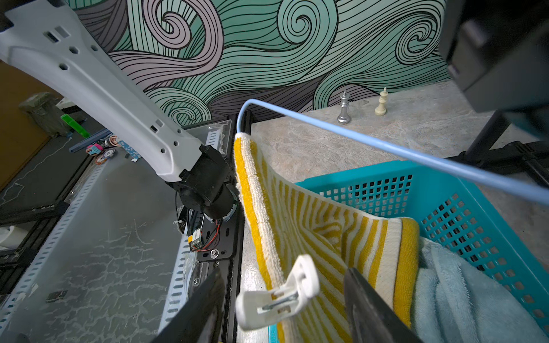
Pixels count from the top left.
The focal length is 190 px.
> To drag the yellow-and-white striped towel located at [374, 253] toward the centre of the photo, which way should it be pulled, right or left?
(a) right
(b) left
b
> Panning which way, right or left, would carry the light-blue towel located at [464, 307] out of view before it ever reaches the centre?
(a) left
(b) right
a
